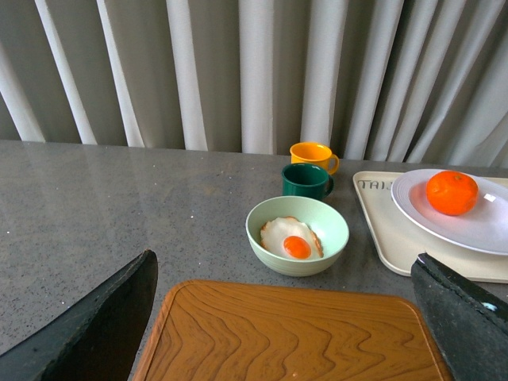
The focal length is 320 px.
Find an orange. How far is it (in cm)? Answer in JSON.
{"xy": [452, 190], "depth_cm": 49.0}
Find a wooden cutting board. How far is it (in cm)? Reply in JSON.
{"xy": [219, 329], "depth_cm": 33.0}
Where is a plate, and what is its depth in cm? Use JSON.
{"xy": [479, 230], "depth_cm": 48.9}
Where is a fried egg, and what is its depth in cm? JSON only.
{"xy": [286, 237], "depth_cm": 43.5}
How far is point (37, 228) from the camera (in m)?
0.489
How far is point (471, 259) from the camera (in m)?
0.440
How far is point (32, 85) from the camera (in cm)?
69.2
